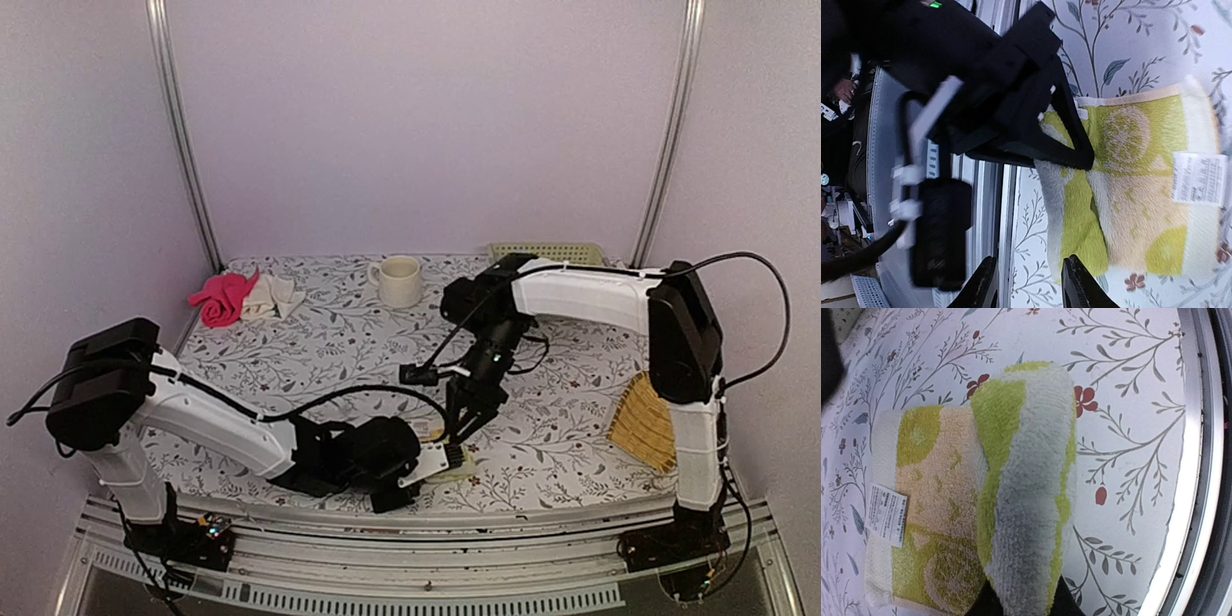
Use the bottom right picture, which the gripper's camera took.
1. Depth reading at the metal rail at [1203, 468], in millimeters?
101 mm
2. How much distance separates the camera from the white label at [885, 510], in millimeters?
111 mm
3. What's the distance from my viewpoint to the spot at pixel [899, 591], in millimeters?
105 mm
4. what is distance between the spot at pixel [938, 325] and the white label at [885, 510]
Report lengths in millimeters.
156 mm
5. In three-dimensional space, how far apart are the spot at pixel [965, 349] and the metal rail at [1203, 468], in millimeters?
175 mm
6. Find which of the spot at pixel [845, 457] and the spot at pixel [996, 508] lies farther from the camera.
The spot at pixel [845, 457]
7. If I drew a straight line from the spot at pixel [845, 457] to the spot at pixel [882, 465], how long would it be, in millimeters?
102 mm
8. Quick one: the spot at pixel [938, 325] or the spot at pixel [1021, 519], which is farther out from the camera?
The spot at pixel [938, 325]
